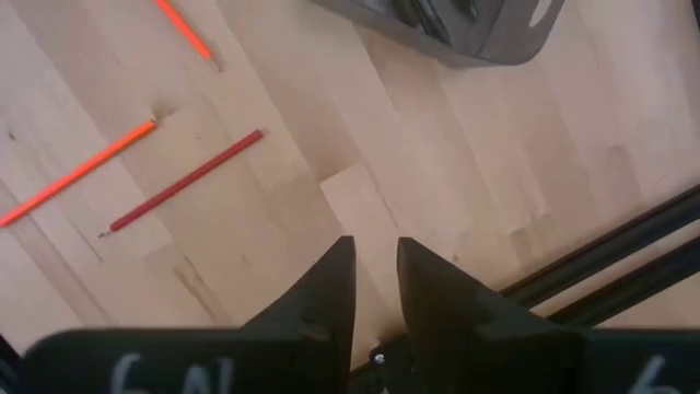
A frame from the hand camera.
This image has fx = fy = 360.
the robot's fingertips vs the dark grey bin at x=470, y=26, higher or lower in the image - Lower.
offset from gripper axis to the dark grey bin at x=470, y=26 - 9.6 centimetres to the right / 8.6 centimetres up.
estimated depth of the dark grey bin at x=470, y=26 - 31.0 centimetres.
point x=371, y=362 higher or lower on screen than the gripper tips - Lower.
